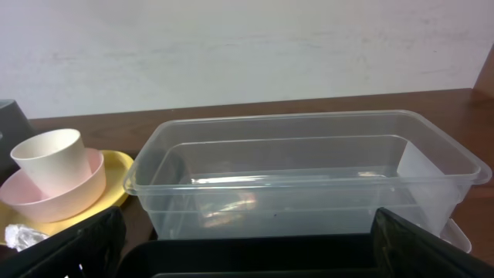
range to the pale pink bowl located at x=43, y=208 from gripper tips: 310 mm.
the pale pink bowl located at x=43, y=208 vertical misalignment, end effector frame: 125 mm down.
